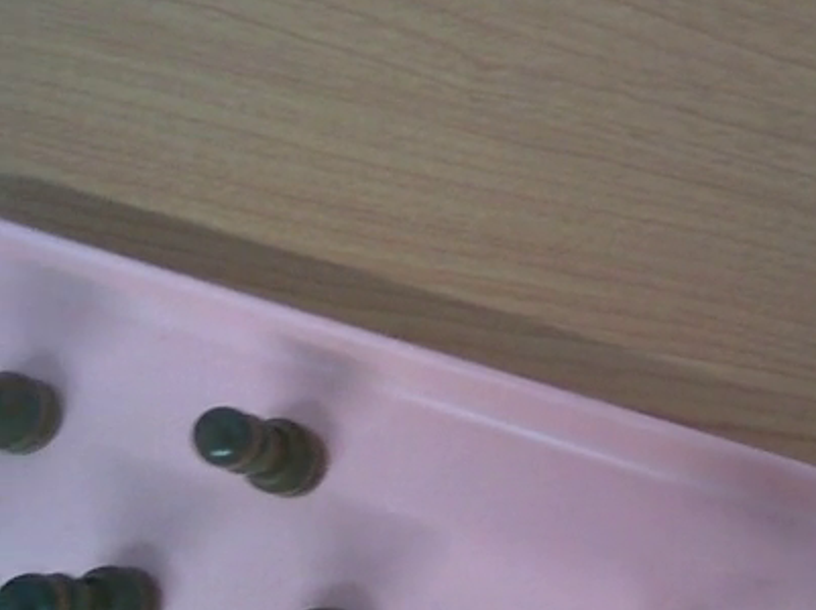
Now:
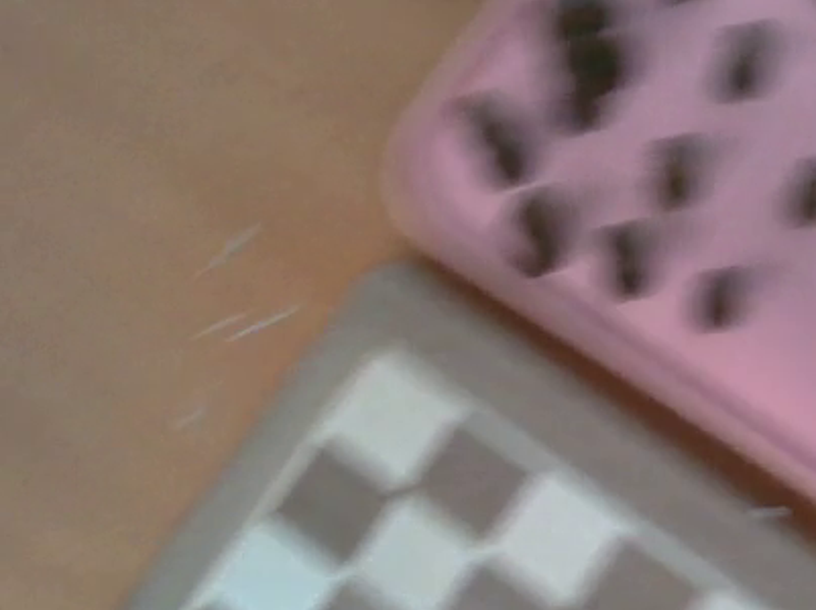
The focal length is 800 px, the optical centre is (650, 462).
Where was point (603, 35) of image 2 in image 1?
out of view
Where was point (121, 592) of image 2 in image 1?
out of view
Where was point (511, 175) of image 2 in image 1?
out of view
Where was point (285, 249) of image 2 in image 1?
out of view
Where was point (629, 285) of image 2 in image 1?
out of view
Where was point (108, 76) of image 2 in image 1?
out of view
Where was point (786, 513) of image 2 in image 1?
out of view
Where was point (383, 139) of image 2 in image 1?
out of view
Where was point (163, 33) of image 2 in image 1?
out of view
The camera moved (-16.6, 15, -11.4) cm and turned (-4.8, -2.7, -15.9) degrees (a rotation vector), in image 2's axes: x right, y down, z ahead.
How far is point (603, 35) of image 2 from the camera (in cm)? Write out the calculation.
Same point in image 1: out of view, so can't triangulate
Depth ~ 25.6 cm
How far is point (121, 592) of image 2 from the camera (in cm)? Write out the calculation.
Same point in image 1: out of view, so can't triangulate
Depth ~ 26.3 cm
